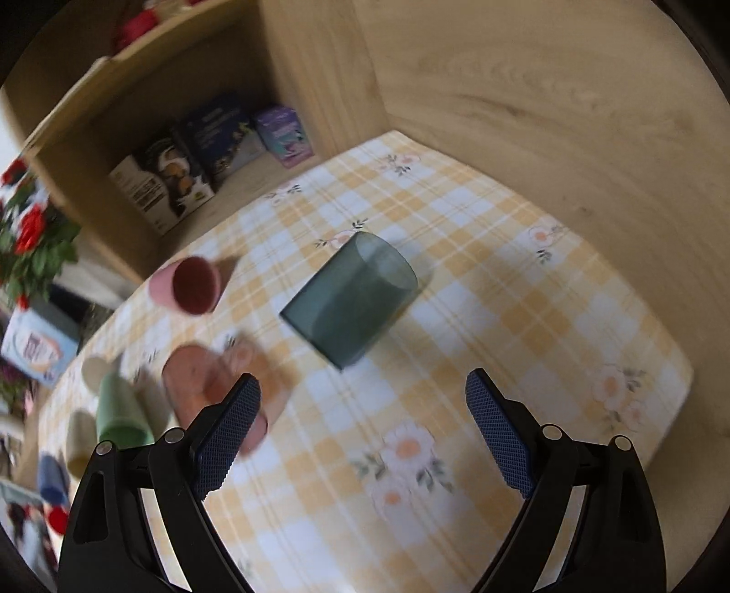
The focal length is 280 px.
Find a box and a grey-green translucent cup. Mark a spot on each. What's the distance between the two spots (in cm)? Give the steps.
Box: at (279, 128), depth ≈ 44.8 cm
Grey-green translucent cup: at (348, 303), depth ≈ 19.8 cm
Difference across the image ≈ 36.2 cm
Depth difference = 44.8 - 19.8 = 25.0 cm
Straight-line distance = √(difference across the image² + depth difference²) = √(36.2² + 25.0²) = 44.0 cm
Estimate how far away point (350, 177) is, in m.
0.39
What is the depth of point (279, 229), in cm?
36.2
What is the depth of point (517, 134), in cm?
22.8
